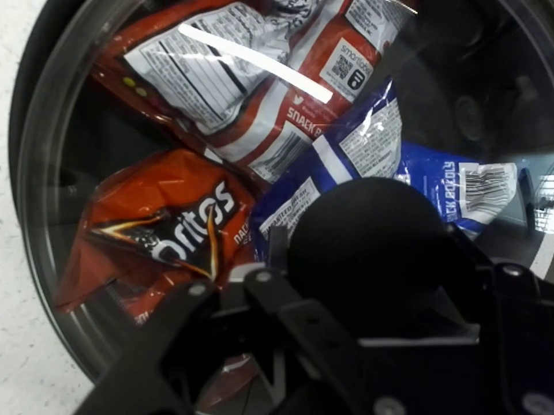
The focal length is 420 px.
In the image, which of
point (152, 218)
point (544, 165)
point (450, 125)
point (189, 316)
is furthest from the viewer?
point (450, 125)

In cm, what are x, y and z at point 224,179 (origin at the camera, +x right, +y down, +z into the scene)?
(-2.9, -1.5, 22.8)

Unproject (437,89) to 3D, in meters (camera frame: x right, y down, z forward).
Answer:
(0.103, -0.076, 0.268)

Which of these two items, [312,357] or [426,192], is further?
[426,192]

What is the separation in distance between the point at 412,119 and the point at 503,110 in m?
0.053

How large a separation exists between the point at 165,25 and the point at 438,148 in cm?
18.5

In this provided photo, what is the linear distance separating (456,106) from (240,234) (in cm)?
16.2

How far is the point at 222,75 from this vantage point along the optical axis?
0.636 feet

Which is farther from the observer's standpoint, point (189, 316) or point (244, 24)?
point (244, 24)

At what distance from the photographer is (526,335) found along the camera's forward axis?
0.084 m

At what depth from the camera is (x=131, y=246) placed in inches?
8.17

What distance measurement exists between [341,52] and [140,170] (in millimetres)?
120

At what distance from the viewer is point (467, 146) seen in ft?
0.893

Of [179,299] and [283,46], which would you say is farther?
[283,46]

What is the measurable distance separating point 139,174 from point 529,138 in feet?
0.715

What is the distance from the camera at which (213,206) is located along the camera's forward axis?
22.2 centimetres

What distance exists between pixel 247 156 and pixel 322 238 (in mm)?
90

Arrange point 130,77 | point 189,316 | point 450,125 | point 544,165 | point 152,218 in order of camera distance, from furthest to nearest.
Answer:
point 450,125, point 544,165, point 152,218, point 130,77, point 189,316

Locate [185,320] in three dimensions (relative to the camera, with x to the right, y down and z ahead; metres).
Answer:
(-0.022, 0.027, 0.103)

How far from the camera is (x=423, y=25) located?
25.2 cm

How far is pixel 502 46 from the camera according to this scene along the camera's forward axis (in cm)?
23.2

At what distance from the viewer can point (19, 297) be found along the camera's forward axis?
26.7cm

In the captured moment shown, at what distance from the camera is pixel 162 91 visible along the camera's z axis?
19.2cm
